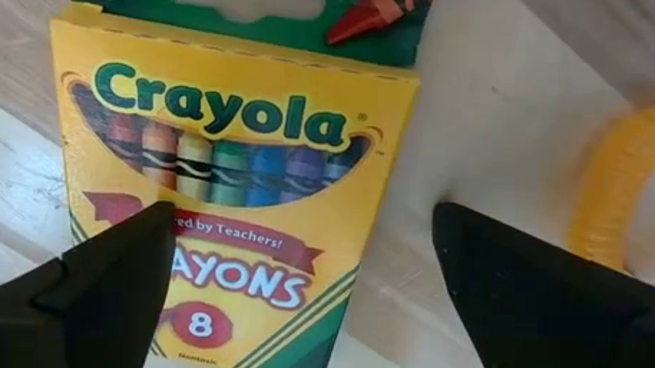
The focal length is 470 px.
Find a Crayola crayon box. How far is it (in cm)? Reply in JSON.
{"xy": [235, 118], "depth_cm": 8.4}
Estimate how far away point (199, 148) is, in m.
0.09
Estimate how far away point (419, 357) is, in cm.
11.3
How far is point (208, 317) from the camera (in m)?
0.11
